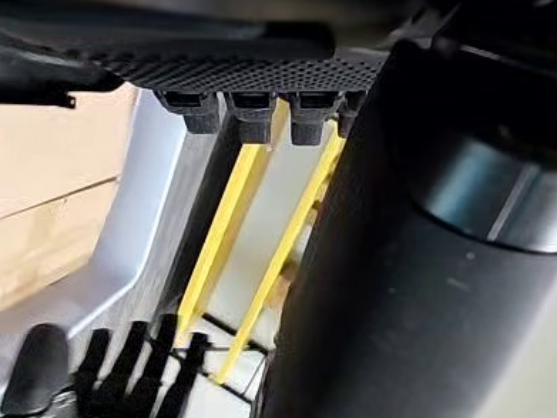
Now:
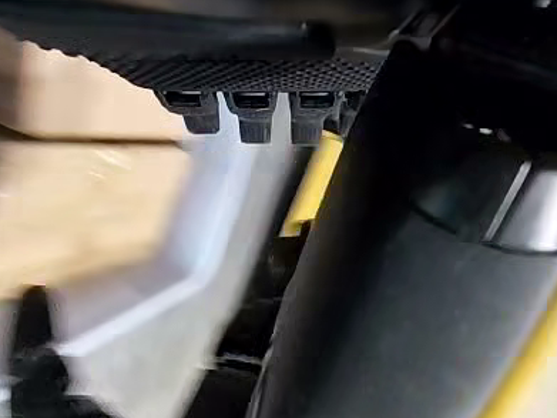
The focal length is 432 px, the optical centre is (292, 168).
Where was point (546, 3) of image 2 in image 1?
on the gripper
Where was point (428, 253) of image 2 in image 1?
on the gripper
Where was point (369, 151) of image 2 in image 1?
on the gripper
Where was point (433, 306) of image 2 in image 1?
on the gripper
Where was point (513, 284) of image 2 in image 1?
on the gripper
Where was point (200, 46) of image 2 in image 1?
on the gripper
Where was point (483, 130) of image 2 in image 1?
on the gripper
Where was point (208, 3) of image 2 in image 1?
on the gripper
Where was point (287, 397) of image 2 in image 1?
on the gripper
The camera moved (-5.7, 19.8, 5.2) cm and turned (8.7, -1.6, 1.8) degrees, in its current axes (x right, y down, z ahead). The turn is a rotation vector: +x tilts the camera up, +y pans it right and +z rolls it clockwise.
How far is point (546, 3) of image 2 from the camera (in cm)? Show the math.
In image 1: it moves with the camera, so can't triangulate
Depth by eye ≈ 5.4 cm
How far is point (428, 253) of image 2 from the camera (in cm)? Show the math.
In image 1: it moves with the camera, so can't triangulate
Depth by eye ≈ 5.7 cm
